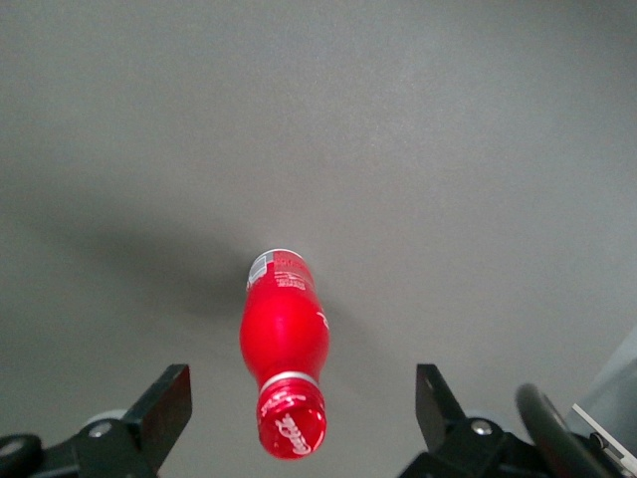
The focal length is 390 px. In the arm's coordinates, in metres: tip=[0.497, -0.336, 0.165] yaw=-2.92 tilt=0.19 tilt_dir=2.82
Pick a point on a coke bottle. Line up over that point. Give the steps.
Coke bottle: pixel (284, 351)
Spot straight below the gripper: (299, 371)
Gap right in the image ≈ -0.004 m
Gap up in the image ≈ -0.001 m
Image right, in the arm's axes = (cos(yaw), sin(yaw)) = (cos(-2.92), sin(-2.92)) = (-0.976, -0.220)
Image up, in the arm's axes = (-sin(yaw), cos(yaw)) = (0.220, -0.976)
Move = gap right × image right + gap up × image up = -0.004 × (-0.976, -0.220) + (-0.001) × (0.220, -0.976) = (0.004, 0.002) m
Goal = tip + move = (0.497, -0.336) + (0.004, 0.002) = (0.501, -0.334) m
Length of the move = √(0.004² + 0.002²) = 0.004 m
Already lined up (within 0.02 m)? 0.004 < 0.02, so yes
